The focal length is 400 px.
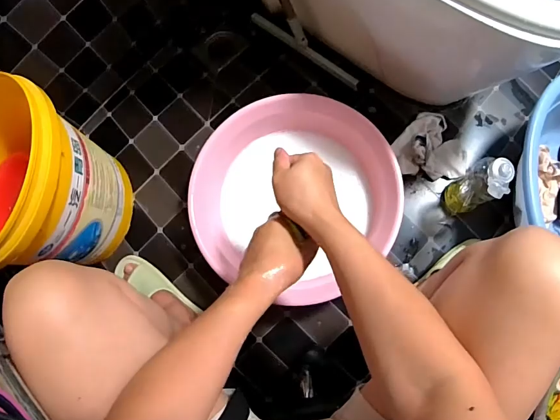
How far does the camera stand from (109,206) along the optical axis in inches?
26.65

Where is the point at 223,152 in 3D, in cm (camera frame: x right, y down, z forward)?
(-9.8, -9.8, 67.4)

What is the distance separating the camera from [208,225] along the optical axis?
2.217 ft

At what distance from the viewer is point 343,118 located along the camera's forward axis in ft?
2.112

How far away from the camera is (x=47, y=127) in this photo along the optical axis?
0.470 metres

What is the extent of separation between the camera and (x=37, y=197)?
0.461m

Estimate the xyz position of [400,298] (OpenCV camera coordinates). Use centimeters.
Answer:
(10.5, 7.8, 33.1)

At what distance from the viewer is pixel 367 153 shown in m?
0.650

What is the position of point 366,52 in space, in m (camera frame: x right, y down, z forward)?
(0.163, -0.293, 0.689)

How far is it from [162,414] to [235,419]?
14.4cm

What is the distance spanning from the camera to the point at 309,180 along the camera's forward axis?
0.430 m

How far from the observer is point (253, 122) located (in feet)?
2.183

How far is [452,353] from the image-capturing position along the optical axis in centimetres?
29.3

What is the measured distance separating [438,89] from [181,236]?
0.579 metres
